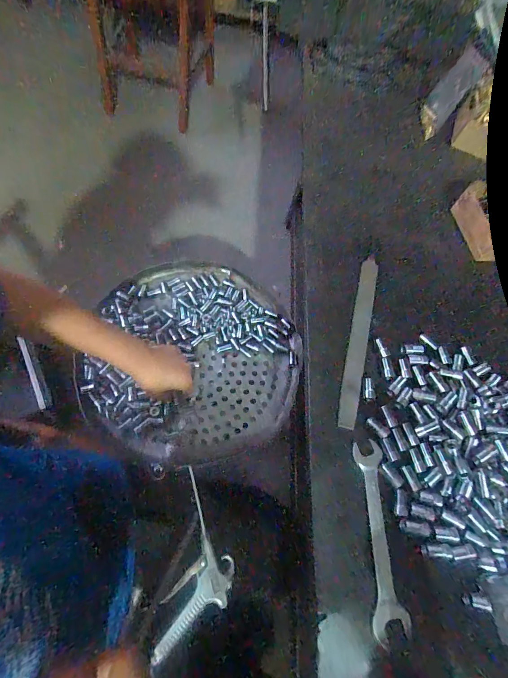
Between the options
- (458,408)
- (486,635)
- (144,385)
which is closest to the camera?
(486,635)

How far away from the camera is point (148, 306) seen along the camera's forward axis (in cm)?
67.1

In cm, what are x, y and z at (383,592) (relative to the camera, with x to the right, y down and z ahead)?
(12.6, 24.6, 33.1)

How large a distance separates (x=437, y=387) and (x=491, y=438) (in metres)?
0.077

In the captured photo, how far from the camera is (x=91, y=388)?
21.98 inches

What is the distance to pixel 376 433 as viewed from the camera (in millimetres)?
391

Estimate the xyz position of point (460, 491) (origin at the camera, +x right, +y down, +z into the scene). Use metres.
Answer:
(0.220, 0.162, 0.364)

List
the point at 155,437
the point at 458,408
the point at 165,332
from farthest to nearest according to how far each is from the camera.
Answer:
the point at 165,332 → the point at 155,437 → the point at 458,408

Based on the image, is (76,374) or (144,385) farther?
(76,374)

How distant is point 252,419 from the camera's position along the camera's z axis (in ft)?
1.964

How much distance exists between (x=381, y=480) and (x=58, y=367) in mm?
509

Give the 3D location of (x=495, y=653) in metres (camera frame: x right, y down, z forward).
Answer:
(0.219, 0.286, 0.310)

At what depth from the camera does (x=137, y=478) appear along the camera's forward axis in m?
0.452

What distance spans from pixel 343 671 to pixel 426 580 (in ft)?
0.370

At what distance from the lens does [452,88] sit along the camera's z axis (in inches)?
25.45

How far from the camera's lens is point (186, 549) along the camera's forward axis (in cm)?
43.1

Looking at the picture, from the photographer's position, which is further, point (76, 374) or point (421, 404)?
point (76, 374)

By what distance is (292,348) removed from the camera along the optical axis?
2.158 feet

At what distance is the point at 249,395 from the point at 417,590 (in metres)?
0.362

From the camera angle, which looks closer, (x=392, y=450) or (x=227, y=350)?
(x=392, y=450)

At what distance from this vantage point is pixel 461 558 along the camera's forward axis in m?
0.347

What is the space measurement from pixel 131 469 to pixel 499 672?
16.79 inches

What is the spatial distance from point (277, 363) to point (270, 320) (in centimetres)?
8.8
